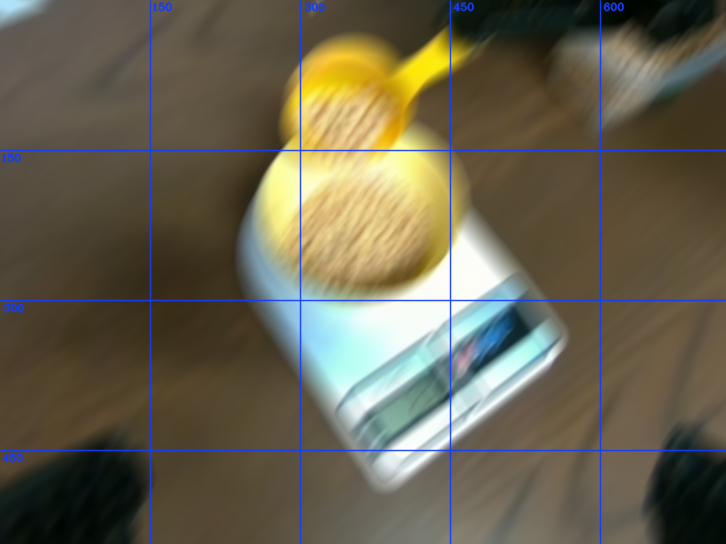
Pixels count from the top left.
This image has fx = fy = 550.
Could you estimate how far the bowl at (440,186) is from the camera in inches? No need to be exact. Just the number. 14
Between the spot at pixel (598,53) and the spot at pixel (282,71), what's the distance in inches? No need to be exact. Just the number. 10
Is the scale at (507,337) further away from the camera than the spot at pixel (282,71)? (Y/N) N.
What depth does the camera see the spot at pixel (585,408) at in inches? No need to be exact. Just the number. 14
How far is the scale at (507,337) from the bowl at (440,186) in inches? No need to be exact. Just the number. 4
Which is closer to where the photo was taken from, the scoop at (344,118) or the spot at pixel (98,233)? scoop at (344,118)
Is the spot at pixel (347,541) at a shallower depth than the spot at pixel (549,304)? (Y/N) Y.
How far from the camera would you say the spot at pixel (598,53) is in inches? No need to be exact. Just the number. 16
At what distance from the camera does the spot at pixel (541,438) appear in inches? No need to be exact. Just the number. 14
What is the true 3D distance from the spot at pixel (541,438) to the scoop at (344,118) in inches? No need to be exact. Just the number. 9
